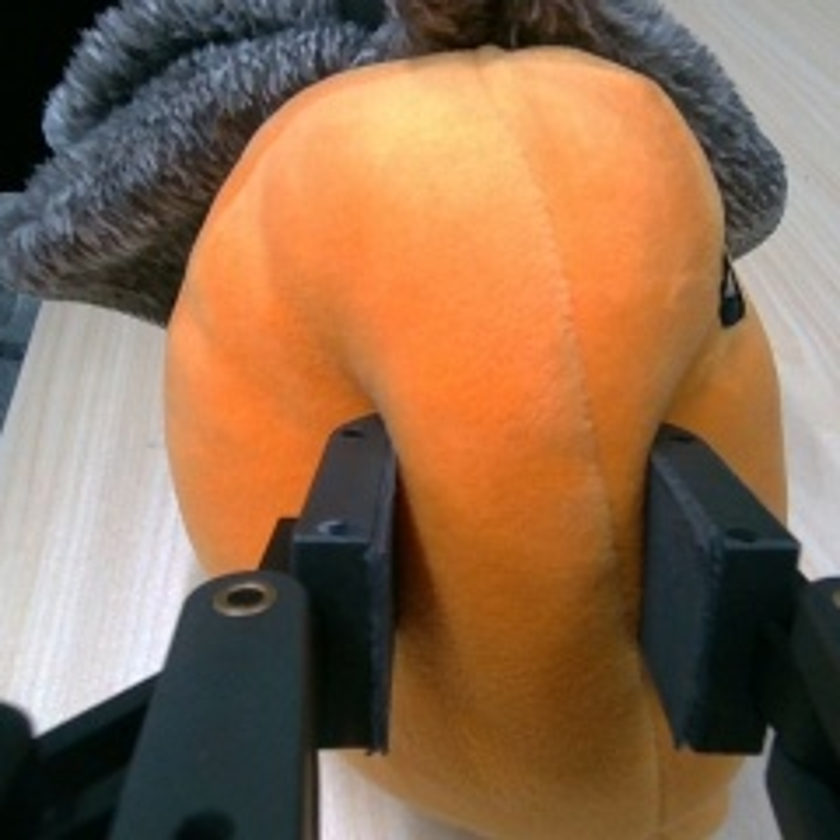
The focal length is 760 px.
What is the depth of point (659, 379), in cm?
8.6
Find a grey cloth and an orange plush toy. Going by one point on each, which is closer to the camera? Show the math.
Grey cloth: pixel (190, 68), depth ≈ 13.5 cm
Orange plush toy: pixel (463, 278), depth ≈ 8.2 cm
Compare the depths: 8.2 < 13.5
Closer to the camera: orange plush toy
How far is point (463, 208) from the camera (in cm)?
8.3
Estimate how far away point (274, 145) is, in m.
0.10
